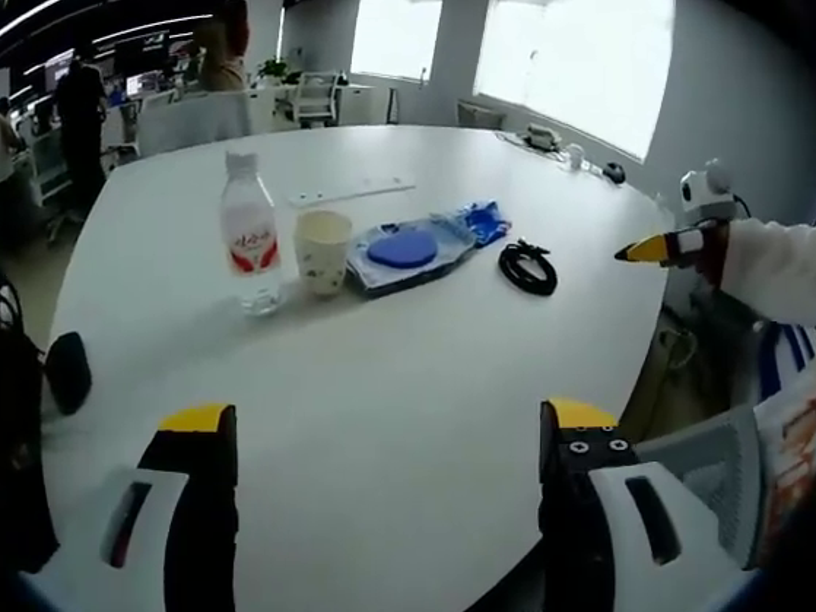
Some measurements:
The paper cup is at a depth of 347 millimetres.
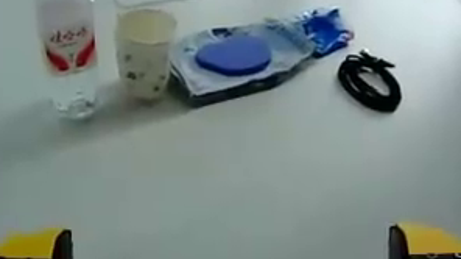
The paper cup is at a depth of 334 millimetres.
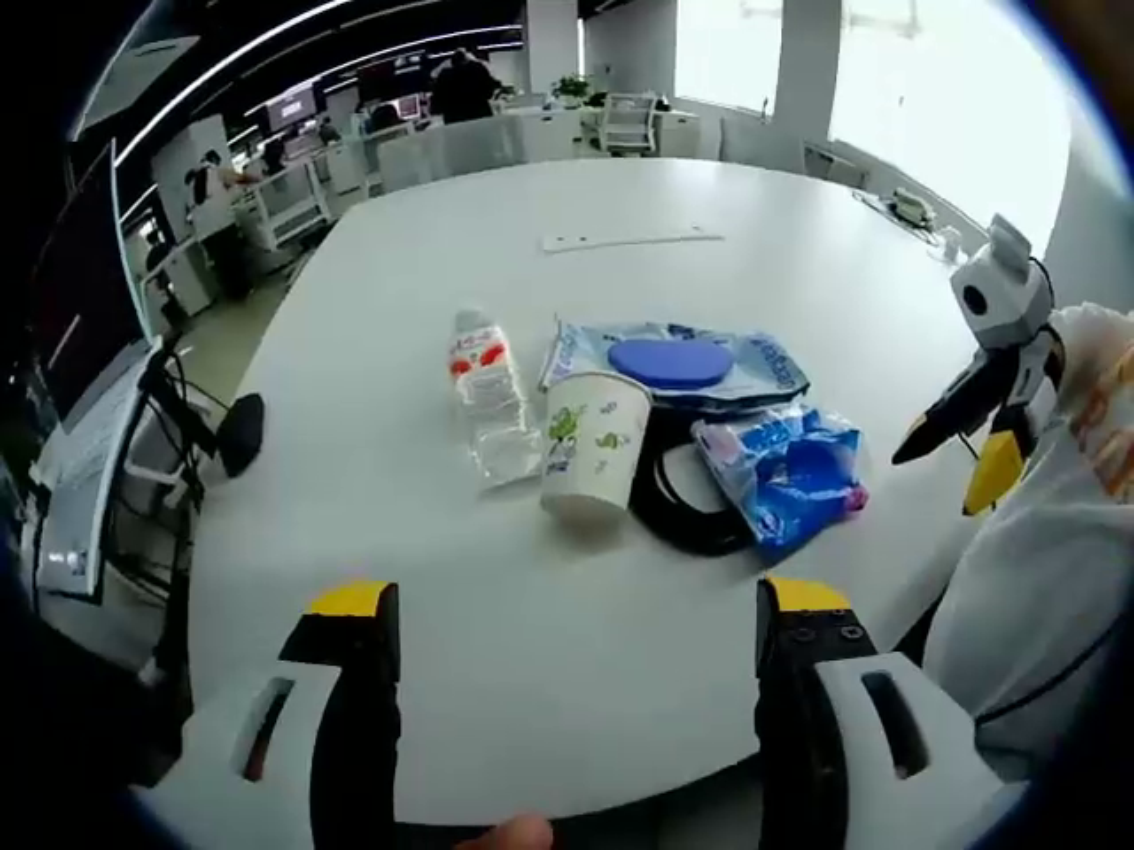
The paper cup is at a depth of 225 millimetres.
